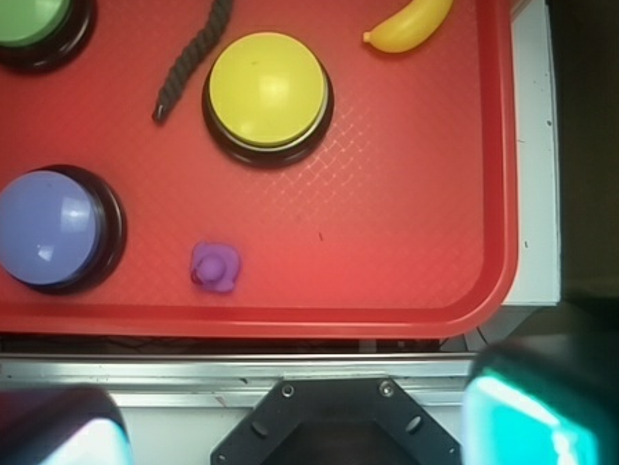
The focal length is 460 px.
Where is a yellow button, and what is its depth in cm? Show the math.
Pixel: (268, 90)
Endpoints: (223, 51), (313, 127)
Apparent size = √((313 − 223)² + (127 − 51)²) = 118 px
True size ≈ 7.3 cm
Distance from the camera = focal length × true size / apparent size = 460 × 7.3 / 118 = 28.5 cm
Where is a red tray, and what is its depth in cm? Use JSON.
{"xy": [495, 122], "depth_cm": 32.1}
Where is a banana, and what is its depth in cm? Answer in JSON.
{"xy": [417, 7], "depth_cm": 31.3}
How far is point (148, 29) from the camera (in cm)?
32.0
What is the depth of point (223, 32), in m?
0.322
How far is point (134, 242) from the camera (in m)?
0.309
